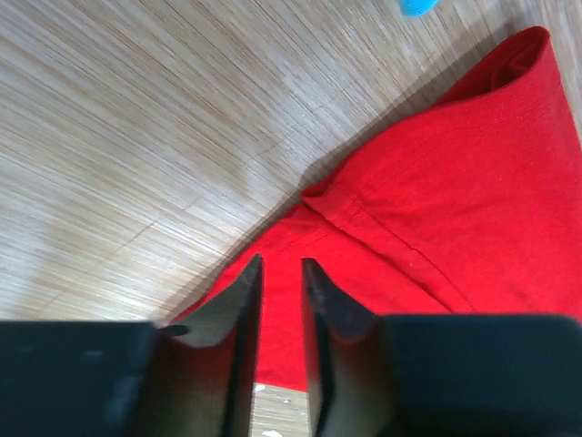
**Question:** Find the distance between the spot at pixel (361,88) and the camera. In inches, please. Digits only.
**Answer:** 5.3

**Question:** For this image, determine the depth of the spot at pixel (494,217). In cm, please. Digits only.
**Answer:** 19.9

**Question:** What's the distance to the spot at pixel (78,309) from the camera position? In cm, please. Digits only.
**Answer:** 18.4

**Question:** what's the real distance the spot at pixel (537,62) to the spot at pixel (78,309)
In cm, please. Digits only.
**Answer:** 23.0

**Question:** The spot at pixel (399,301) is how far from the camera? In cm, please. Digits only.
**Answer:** 24.1

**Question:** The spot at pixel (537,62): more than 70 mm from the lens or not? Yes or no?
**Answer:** Yes.

